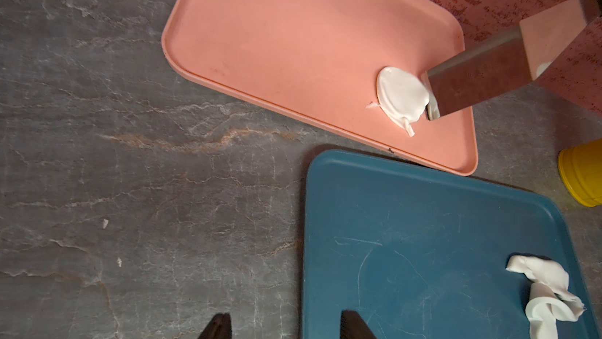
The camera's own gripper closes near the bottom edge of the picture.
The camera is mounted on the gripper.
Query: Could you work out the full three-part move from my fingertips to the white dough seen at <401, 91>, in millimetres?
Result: right 148 millimeters; up 46 millimeters; forward 267 millimeters
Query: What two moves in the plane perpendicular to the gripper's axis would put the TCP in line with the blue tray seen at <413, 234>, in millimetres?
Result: right 134 millimeters; down 72 millimeters
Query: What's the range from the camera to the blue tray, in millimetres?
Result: 257 millimeters
